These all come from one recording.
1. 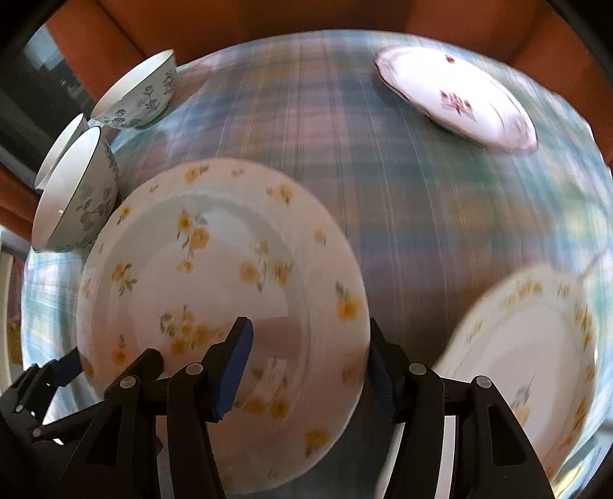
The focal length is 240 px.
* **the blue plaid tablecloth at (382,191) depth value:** 148 mm
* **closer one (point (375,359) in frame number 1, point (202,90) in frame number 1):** point (375,359) in frame number 1
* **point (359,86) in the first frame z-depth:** 183 mm
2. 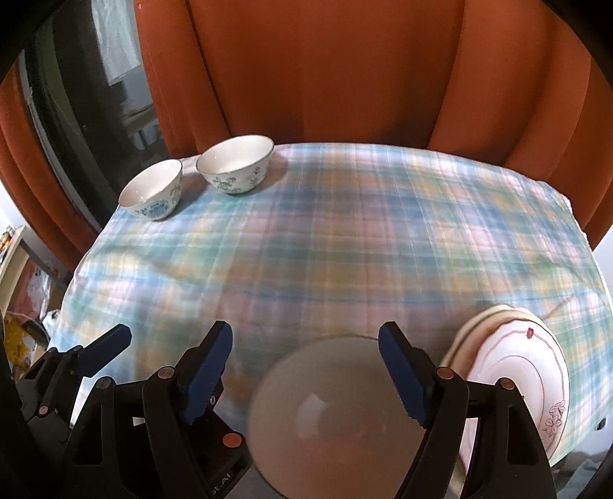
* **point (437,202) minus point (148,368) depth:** 128 mm
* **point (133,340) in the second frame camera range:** 225 mm
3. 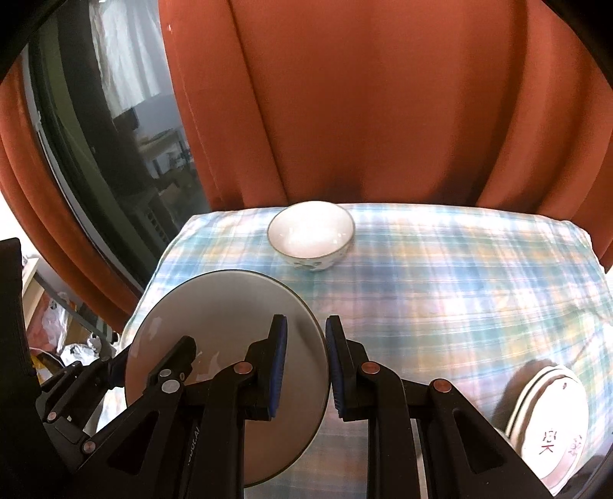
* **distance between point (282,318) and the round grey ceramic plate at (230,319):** 48 mm
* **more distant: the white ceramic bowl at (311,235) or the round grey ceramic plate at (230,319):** the white ceramic bowl
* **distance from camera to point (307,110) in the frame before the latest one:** 394 mm
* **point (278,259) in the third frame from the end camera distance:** 114 mm
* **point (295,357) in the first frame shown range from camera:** 103 mm
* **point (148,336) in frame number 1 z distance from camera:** 121 mm
